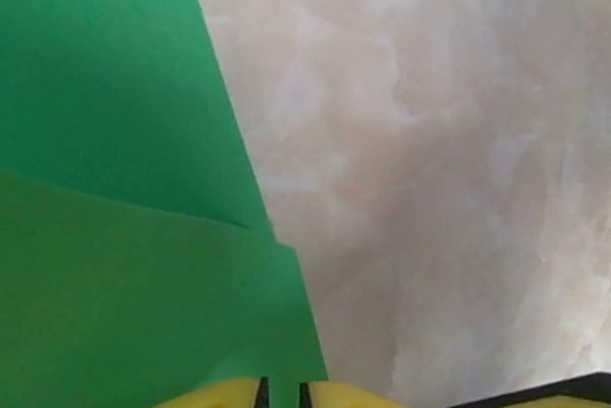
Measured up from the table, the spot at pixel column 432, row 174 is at 0.0 in.
